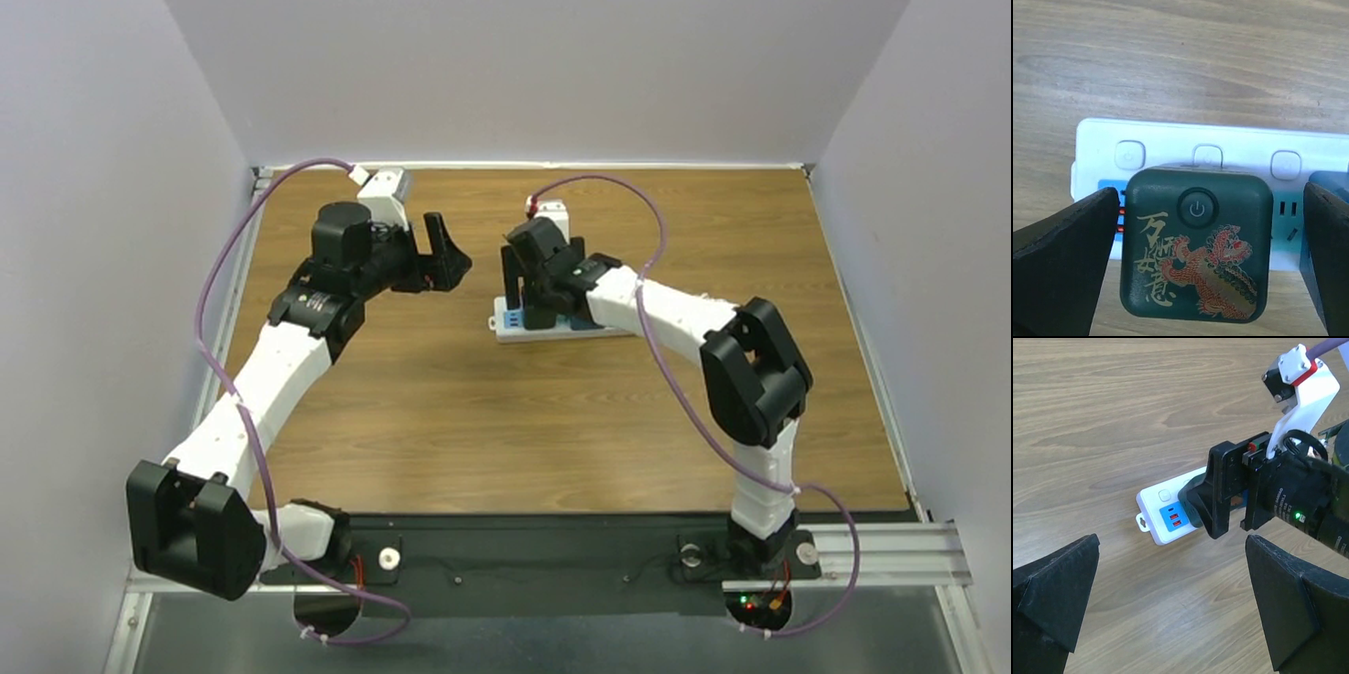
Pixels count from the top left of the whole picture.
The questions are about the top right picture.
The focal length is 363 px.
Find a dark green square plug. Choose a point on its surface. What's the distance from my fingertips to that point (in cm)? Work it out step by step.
Where the fingertips would meet: pixel (1210, 194), depth ≈ 14.9 cm
Dark green square plug: pixel (1195, 242), depth ≈ 13.8 cm
Forward = object depth - fingertip depth = 13.8 - 14.9 = -1.1 cm
Right of the fingertips ≈ -0.5 cm
Down from the fingertips ≈ 1.7 cm
Straight-line distance = sqrt(forward^2 + right^2 + down^2) = sqrt((-1.1)^2 + (-0.5)^2 + 1.7^2) = 2.1 cm
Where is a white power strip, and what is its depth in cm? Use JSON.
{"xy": [1341, 149], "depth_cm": 19.3}
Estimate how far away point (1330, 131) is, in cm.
22.4
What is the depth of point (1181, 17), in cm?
21.9
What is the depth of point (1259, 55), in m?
0.221
